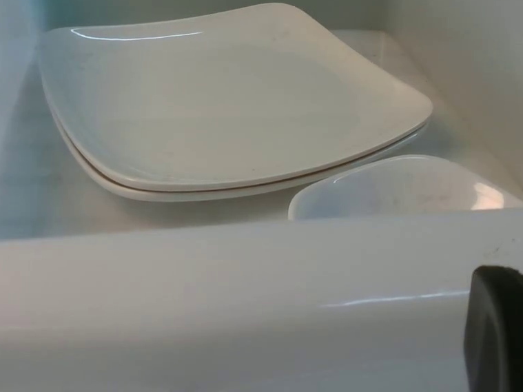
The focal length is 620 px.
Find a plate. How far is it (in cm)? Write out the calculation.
Position in the image: (227, 100)
Opposite edges: (59, 119), (396, 78)
Size in the image = √((396 - 59)² + (119 - 78)²) = 339 px
Actual size ≈ 25.2 cm
Distance = focal length · actual size / size in the image = 620 · 25.2 / 339 = 46.1 cm
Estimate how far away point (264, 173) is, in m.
0.37
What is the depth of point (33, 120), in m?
0.42
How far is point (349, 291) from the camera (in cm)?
14.6
